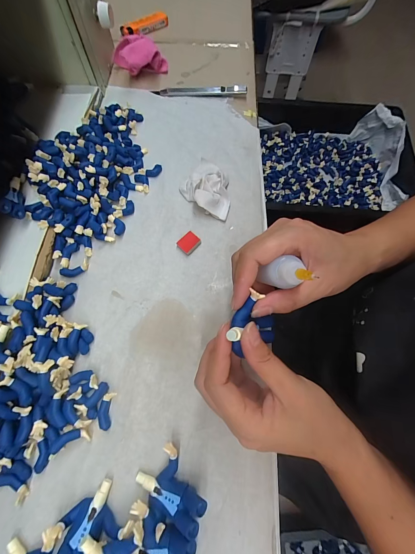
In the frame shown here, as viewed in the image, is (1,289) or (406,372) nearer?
(406,372)

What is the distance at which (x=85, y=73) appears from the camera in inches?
13.40

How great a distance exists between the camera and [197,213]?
0.304 metres

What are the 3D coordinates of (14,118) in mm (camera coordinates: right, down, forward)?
(-227, -187, 310)

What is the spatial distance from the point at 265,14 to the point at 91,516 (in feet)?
4.132

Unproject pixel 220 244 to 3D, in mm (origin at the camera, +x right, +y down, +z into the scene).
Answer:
(15, -36, 290)

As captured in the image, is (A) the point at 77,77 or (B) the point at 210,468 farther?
(A) the point at 77,77

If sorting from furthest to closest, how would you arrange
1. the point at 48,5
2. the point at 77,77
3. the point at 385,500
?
the point at 77,77
the point at 48,5
the point at 385,500

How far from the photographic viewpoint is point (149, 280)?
0.274 meters

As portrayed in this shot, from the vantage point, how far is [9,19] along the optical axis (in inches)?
11.71

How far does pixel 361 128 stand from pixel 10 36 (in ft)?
2.250

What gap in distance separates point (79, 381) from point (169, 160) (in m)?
0.270

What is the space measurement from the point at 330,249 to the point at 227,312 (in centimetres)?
11.6

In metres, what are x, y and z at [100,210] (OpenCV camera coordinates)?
(-0.118, -0.073, 0.291)

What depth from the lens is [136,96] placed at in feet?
1.221

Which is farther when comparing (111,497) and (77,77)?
(77,77)

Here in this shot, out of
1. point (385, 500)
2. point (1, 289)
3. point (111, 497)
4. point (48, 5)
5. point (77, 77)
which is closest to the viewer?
point (385, 500)

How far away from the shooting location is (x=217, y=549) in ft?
0.638

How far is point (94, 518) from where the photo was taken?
0.191m

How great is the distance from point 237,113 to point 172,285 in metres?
0.266

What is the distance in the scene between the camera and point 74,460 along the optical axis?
0.215 metres

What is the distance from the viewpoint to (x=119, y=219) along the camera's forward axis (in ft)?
0.967

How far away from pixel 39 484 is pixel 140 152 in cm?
34.7
